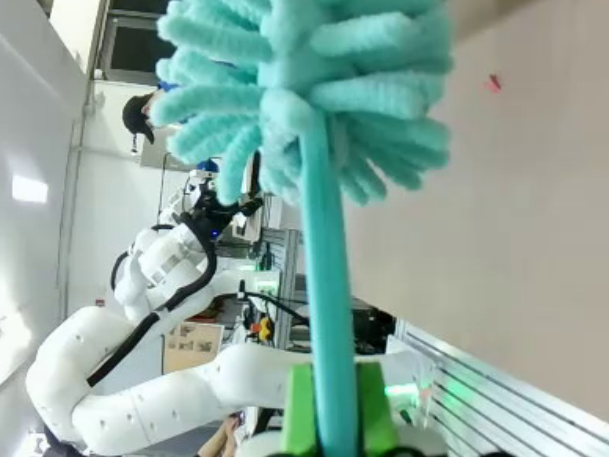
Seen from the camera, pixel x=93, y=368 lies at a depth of 104.2 cm.
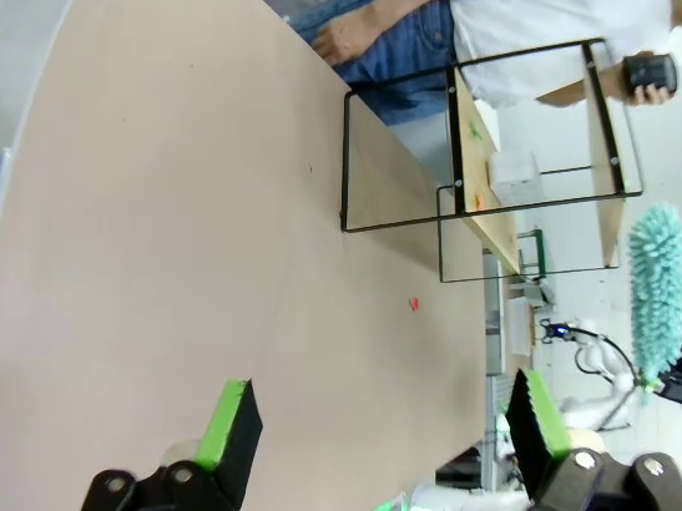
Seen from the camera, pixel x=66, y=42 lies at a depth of 25.3 cm.
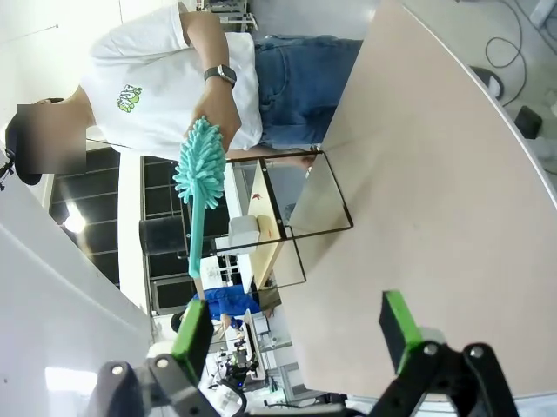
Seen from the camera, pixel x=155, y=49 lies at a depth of 65.9 cm.
